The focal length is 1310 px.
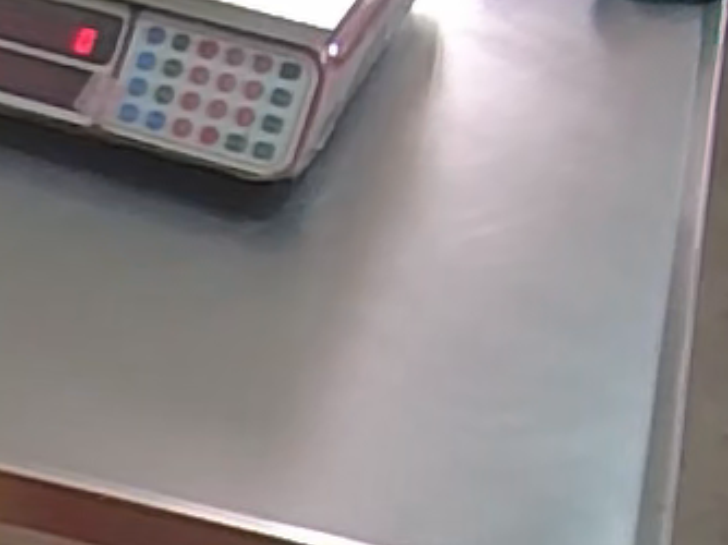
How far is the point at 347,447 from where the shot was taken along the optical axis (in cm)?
73.7

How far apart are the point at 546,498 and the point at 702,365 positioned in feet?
3.886

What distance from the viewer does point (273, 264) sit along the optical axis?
2.756 feet

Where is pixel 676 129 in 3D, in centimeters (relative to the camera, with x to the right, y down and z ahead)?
(21.5, -9.8, 89.5)

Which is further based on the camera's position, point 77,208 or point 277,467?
point 77,208

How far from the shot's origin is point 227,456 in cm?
74.0

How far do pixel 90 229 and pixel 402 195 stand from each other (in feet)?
0.683

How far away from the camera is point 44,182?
89.0 centimetres

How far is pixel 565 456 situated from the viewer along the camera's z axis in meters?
0.721

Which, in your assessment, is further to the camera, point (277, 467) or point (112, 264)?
point (112, 264)

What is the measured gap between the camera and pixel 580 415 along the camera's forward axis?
2.435ft

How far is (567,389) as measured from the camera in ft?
2.485

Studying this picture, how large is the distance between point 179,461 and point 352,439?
0.098 metres

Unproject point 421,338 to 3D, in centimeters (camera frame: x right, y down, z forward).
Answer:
(3.5, 4.0, 79.4)

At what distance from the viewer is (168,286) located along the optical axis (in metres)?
0.838

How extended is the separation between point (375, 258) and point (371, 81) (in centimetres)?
15.6

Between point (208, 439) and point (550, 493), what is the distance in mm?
197

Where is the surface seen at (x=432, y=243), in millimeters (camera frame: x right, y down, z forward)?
(45, -19, 851)

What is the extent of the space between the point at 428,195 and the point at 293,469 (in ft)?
0.781

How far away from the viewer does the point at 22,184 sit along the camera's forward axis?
890 millimetres
